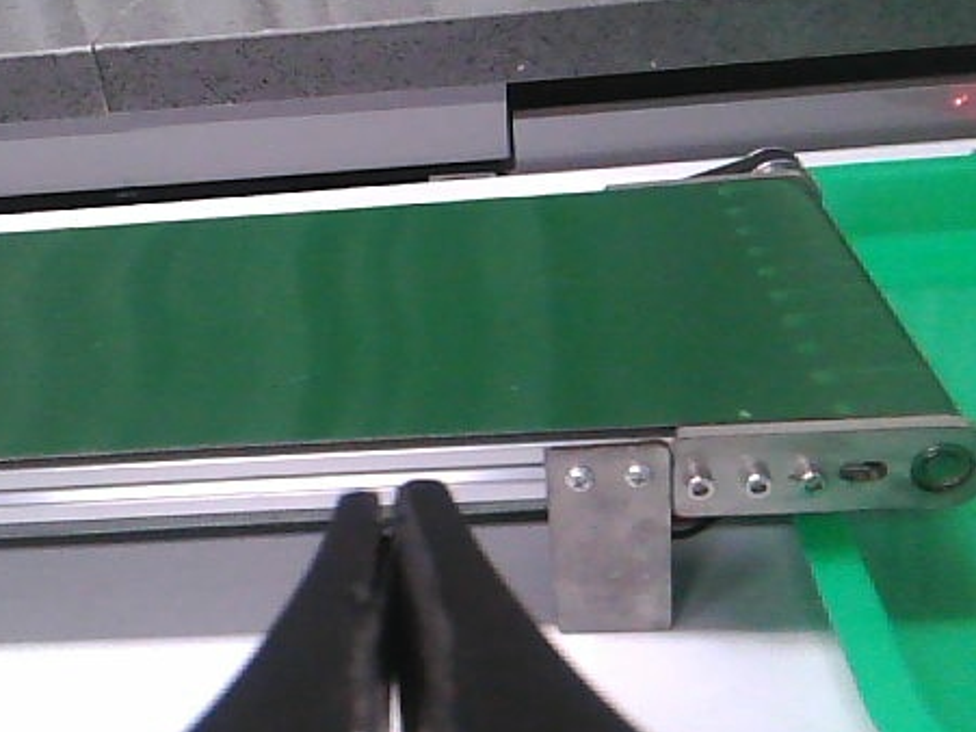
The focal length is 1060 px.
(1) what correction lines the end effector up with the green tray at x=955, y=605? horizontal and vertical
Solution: right by 16.1 centimetres, down by 12.7 centimetres
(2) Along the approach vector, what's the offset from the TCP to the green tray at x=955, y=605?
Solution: around 16.0 centimetres
